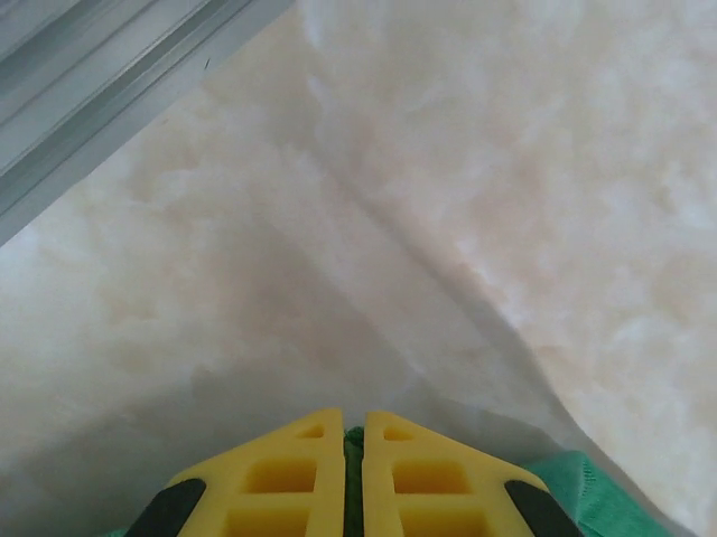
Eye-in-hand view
Query: What's the distance from my viewpoint to the point at x=447, y=72? Answer in mm. No need to be exact.
Result: 149mm
Query: How far does the camera sit from the point at x=622, y=206? Answer in mm. No need to be exact.
Result: 173mm
Query: between the point at x=298, y=439 and the point at x=112, y=342 which is further from camera
Result: the point at x=112, y=342
Query: How distant is the point at x=112, y=342 from the point at x=622, y=206? Answer in mm. No need to be exact.
Result: 187mm
